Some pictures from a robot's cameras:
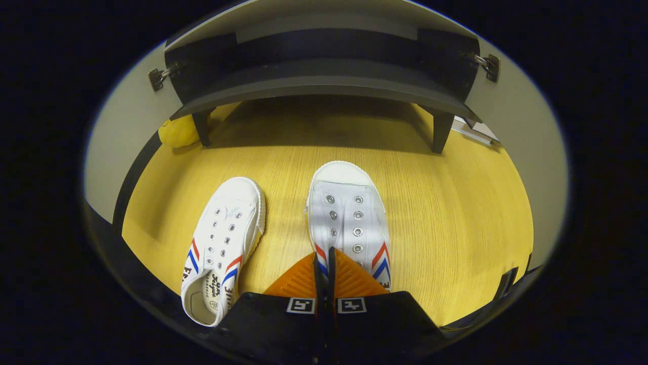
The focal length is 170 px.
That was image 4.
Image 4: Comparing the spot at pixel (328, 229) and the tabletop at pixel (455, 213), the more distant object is the tabletop at pixel (455, 213).
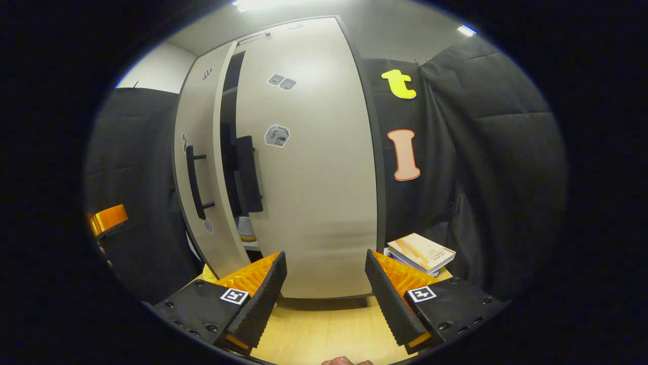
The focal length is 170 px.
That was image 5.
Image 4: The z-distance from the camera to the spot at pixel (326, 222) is 14.6 cm.
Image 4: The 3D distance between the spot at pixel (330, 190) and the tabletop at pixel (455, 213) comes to 19.3 cm.
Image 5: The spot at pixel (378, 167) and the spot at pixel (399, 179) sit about 55.8 cm from each other.
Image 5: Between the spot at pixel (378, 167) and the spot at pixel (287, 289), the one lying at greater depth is the spot at pixel (287, 289).
